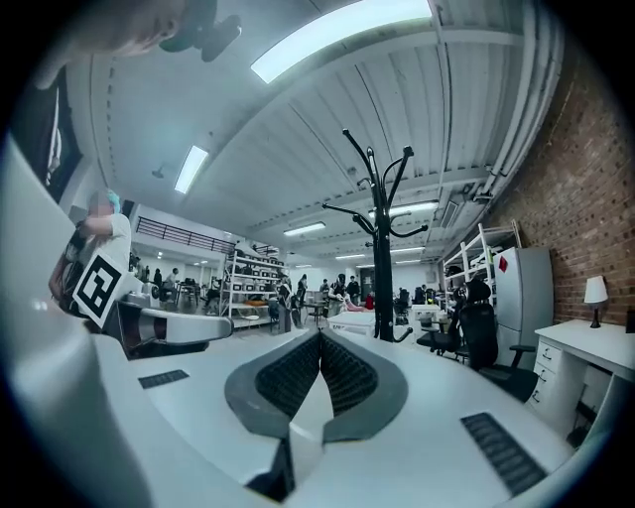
The 3D distance between pixel x=450, y=208 and pixel x=433, y=263 comes to 298 centimetres.
Relative to the camera, pixel x=361, y=121 sits at a depth of 131 centimetres.
From where the picture was taken, pixel x=450, y=208 is about 229 centimetres away.
Seen from the camera, pixel x=314, y=152 lies at a depth of 179 centimetres.
Pixel x=382, y=162 lies at roughly 187 centimetres from the camera.
